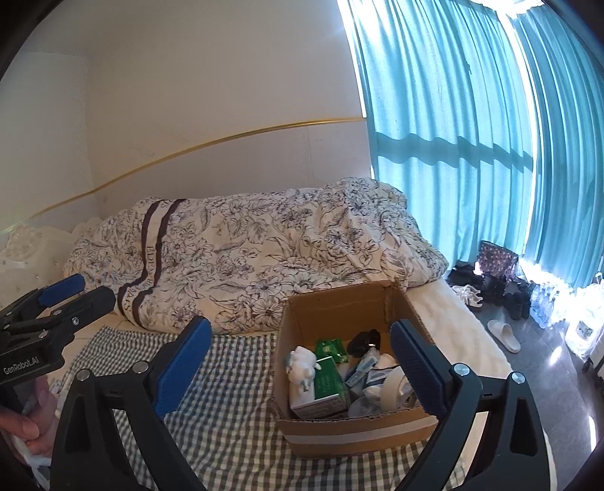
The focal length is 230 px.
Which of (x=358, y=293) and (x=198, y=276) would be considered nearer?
(x=358, y=293)

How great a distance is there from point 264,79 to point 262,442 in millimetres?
1492

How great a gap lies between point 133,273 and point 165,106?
1.06m

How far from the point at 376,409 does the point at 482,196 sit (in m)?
1.69

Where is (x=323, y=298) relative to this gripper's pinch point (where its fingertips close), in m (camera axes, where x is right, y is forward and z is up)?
(0.041, 0.322, -0.050)

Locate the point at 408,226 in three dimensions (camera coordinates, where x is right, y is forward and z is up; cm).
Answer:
(35.2, 71.4, 8.9)

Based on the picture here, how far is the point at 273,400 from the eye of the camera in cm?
25.1

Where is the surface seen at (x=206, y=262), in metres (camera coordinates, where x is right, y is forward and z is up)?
(-0.345, 0.801, -0.032)

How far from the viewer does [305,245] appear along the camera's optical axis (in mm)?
707

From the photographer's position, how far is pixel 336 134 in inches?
44.92

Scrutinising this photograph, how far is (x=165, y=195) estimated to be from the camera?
1.29 metres

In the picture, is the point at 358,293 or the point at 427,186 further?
the point at 427,186

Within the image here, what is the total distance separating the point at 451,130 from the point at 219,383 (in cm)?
169.9

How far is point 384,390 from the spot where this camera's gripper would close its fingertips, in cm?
20.7

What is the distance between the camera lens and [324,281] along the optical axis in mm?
591

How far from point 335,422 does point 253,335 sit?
42.4 centimetres

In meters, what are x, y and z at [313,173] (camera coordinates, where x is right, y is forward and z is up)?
(0.063, 1.236, 0.440)

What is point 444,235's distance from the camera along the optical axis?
4.624 feet

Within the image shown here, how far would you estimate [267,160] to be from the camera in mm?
1212

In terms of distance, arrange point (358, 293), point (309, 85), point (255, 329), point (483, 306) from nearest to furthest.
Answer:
point (358, 293)
point (255, 329)
point (309, 85)
point (483, 306)

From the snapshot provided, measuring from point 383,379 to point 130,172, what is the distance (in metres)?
1.79

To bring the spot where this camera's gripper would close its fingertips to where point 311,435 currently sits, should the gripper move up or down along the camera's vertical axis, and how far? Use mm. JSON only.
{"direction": "down", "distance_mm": 184}

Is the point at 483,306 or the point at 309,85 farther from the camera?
the point at 483,306

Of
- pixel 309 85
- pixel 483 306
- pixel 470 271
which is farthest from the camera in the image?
pixel 470 271

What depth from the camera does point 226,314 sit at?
23.09 inches

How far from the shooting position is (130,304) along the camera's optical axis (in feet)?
2.04

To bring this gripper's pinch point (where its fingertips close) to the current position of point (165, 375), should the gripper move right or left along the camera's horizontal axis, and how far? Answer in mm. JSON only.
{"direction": "left", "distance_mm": 53}
